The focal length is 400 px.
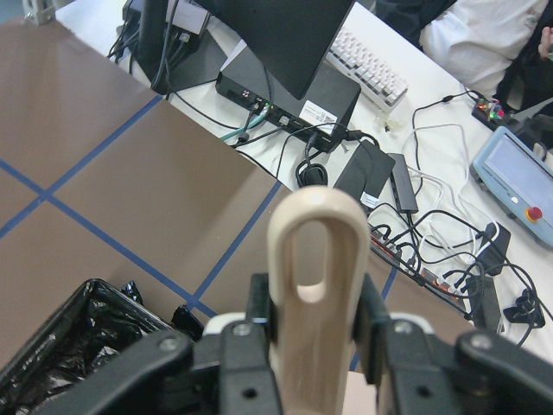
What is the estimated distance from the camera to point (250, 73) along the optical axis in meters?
0.810

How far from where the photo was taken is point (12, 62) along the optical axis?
0.628m

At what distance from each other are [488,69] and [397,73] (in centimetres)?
49.6

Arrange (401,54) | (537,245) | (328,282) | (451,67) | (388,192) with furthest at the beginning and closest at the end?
1. (451,67)
2. (401,54)
3. (537,245)
4. (388,192)
5. (328,282)

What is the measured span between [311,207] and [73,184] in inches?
21.83

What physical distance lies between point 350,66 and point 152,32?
48.2 cm

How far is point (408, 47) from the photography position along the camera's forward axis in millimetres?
1136

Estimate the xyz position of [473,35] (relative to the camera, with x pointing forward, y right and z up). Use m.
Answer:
(1.203, 0.585, 0.515)

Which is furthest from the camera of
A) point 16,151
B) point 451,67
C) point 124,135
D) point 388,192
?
point 451,67

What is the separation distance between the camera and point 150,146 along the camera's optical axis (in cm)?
65.5

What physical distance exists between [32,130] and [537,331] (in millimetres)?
1002

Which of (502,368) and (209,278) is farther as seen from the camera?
(209,278)

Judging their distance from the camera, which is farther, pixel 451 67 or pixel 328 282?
pixel 451 67

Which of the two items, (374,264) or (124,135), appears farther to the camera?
(374,264)

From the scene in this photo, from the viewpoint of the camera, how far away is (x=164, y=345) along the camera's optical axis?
10.1 cm

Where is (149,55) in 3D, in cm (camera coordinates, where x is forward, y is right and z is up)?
(71.1, -23.2, 26.8)

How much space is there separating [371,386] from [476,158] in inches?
38.62

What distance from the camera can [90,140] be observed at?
62.0 centimetres

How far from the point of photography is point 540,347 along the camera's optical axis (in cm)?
80.5

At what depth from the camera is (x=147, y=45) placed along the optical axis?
0.676 metres

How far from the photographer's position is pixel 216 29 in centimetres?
89.0

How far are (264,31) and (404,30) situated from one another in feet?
2.981

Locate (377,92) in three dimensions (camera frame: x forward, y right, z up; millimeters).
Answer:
(949, 230, 272)
